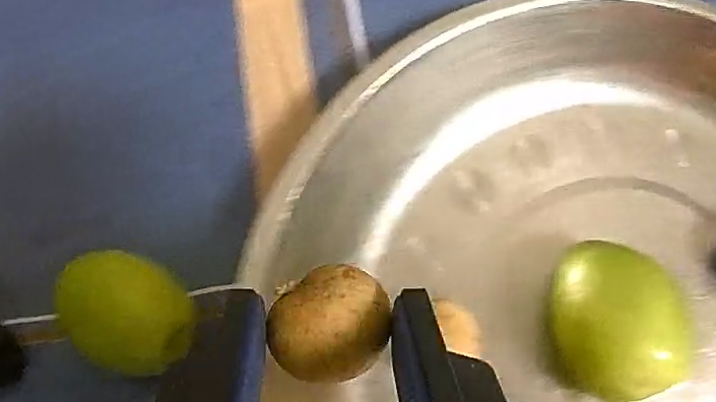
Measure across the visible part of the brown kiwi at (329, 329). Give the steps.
Real span ≈ 2.5 cm
Endpoints: (329, 264), (329, 383)
Span in the image = 383 - 264 = 119 px
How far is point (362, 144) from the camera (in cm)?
19.7
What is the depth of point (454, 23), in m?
0.201
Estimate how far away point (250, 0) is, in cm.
25.5
